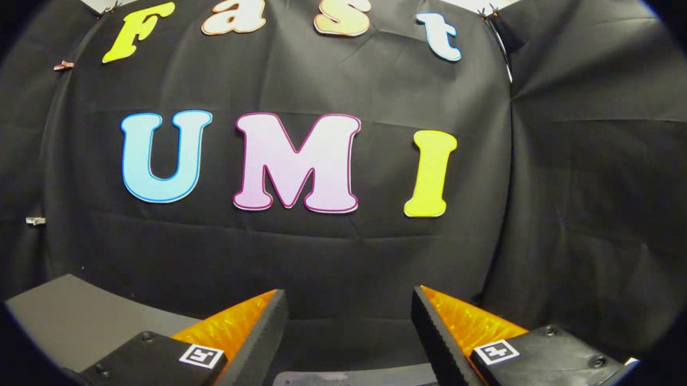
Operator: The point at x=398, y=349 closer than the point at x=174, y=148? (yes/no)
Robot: No.
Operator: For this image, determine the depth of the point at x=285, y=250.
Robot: 71.4 cm.
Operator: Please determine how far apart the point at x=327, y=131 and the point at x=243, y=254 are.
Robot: 47.1 cm.
